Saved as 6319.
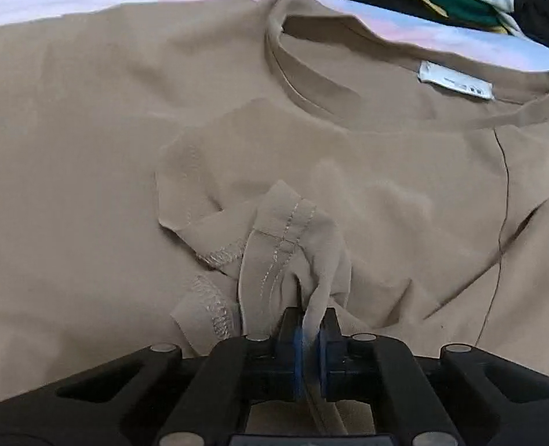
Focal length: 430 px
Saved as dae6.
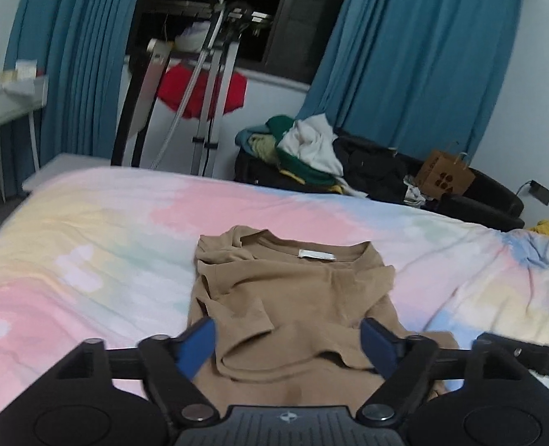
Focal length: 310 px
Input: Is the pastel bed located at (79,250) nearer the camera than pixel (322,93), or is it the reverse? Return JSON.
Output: {"estimate": "pastel bed located at (79,250)"}
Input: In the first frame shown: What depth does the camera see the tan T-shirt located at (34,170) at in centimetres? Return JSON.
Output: {"estimate_cm": 17.1}
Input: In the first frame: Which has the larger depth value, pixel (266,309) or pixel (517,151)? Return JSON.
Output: {"estimate": "pixel (517,151)"}
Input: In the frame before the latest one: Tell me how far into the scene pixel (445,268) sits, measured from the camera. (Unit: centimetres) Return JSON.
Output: {"estimate_cm": 17.1}
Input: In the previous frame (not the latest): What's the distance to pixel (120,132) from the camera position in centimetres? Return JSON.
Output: {"estimate_cm": 18.9}
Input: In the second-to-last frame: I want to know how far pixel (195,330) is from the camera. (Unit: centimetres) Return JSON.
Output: {"estimate_cm": 14.0}
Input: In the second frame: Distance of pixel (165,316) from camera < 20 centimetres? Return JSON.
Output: {"estimate": false}
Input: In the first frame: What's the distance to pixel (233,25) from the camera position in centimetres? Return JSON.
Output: {"estimate_cm": 23.2}
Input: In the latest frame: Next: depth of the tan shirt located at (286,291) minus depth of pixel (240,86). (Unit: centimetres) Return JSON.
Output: {"estimate_cm": -91.5}
